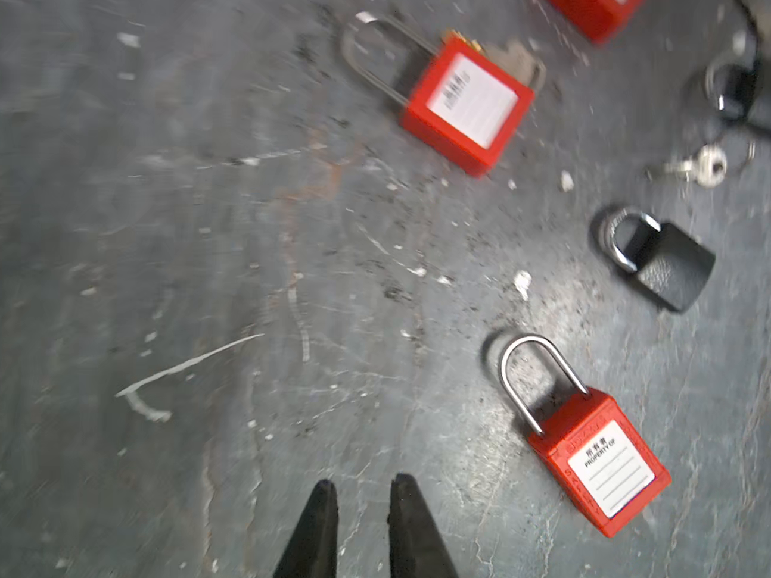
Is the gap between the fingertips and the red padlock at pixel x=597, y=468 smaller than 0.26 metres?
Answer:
yes
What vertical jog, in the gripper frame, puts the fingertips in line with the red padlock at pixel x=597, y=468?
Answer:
0.061 metres down
